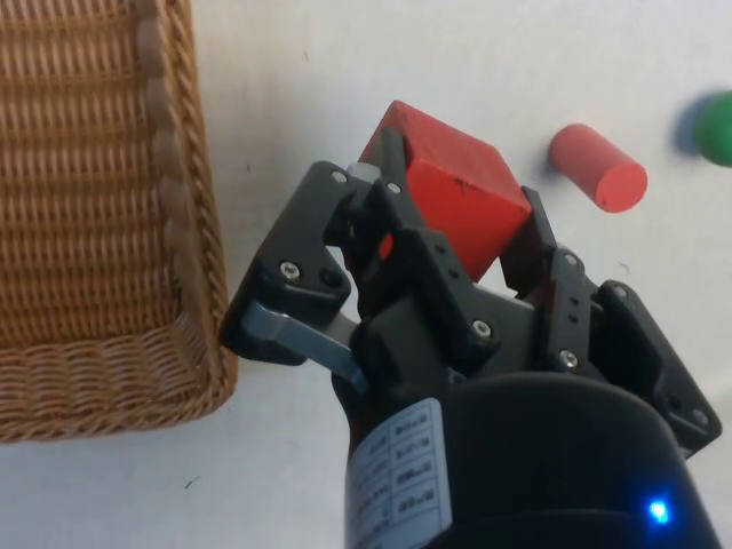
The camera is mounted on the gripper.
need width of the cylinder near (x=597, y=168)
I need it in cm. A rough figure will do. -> 3 centimeters.
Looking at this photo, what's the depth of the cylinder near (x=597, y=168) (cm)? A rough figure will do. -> 36 centimeters.
